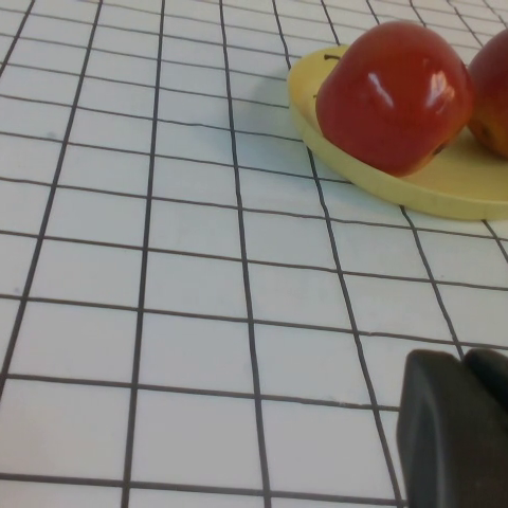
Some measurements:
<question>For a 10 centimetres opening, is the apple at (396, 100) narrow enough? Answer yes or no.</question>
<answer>Yes.</answer>
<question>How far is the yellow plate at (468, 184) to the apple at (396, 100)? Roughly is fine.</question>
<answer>9 centimetres.</answer>
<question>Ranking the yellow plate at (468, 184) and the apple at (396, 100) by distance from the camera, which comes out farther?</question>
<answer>The yellow plate.</answer>
